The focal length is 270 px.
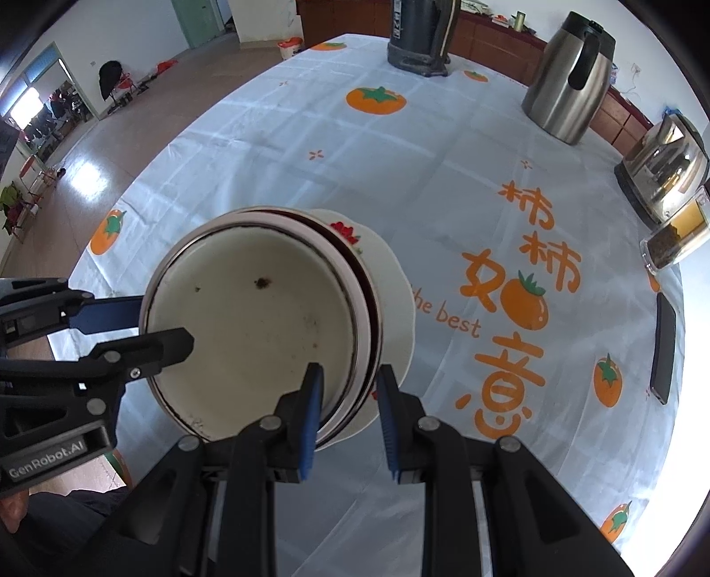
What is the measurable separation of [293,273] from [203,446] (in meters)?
0.097

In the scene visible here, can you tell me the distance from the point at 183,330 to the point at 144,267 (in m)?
0.214

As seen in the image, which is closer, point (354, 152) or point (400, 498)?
point (400, 498)

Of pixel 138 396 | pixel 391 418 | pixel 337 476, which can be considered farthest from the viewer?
pixel 138 396

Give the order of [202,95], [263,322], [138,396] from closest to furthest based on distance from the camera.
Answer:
1. [263,322]
2. [138,396]
3. [202,95]

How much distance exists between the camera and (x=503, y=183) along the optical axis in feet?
0.857

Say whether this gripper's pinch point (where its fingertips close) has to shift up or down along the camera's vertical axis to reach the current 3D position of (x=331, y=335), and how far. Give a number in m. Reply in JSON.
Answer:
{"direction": "up", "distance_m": 0.019}

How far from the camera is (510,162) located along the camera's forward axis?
0.273m

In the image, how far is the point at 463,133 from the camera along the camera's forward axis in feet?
0.958

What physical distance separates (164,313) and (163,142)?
8.384 feet

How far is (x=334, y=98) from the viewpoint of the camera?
1.074ft

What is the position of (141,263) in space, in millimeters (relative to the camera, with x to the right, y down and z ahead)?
(-245, -48, 254)

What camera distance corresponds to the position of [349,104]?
319mm

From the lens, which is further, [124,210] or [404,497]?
[124,210]

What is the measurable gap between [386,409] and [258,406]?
83 millimetres

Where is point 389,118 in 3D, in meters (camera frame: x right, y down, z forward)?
(0.058, -0.251, 0.304)

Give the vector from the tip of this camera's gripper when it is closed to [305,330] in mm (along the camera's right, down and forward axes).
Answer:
(-25, -21, 26)

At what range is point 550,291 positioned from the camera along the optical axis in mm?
217

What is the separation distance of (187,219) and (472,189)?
325 mm

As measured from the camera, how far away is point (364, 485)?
0.177m

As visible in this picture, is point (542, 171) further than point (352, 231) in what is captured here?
Yes

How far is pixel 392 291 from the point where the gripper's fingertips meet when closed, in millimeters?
77

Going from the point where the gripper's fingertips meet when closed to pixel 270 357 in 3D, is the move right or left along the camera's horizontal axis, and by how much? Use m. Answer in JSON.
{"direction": "left", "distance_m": 0.046}

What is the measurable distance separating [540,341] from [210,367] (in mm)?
265

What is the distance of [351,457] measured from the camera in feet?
0.609

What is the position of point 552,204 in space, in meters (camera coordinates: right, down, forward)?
(0.257, -0.124, 0.251)

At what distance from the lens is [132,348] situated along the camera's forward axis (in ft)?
0.285
